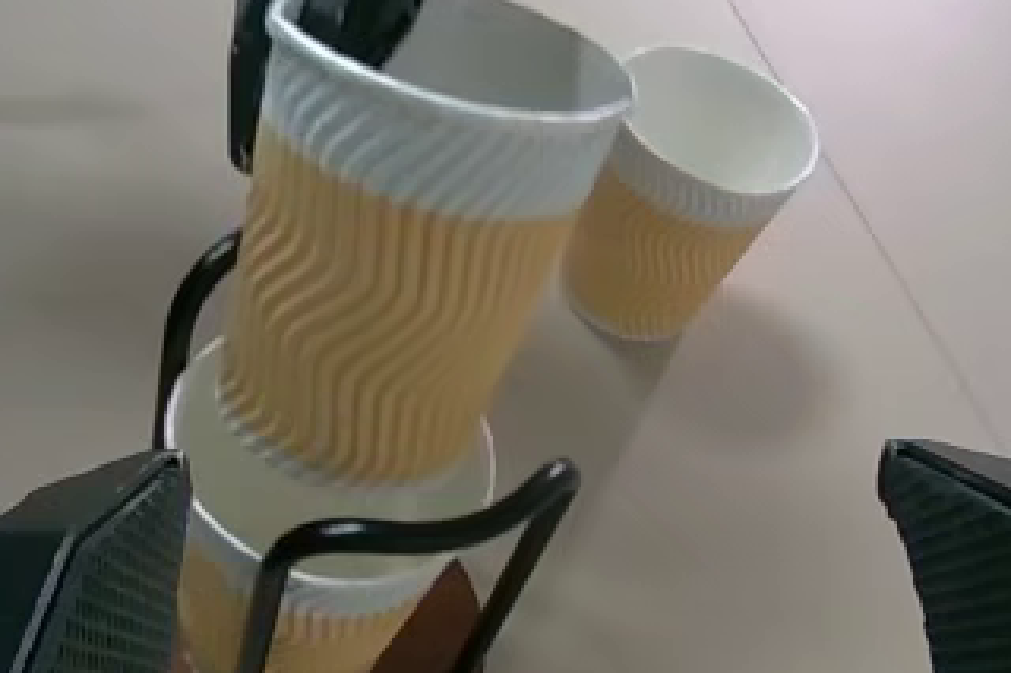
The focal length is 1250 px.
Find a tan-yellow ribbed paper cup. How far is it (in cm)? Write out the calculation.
Position in the image: (715, 146)
Endpoints: (647, 340), (738, 64)
Apparent size = sqrt((738 - 647)**2 + (340 - 64)**2) = 291 px
True size ~ 9.9 cm
Depth = focal length * true size / apparent size = 1250 * 9.9 / 291 = 42.5 cm
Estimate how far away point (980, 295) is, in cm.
51.8
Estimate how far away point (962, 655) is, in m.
0.092
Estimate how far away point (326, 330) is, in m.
0.227
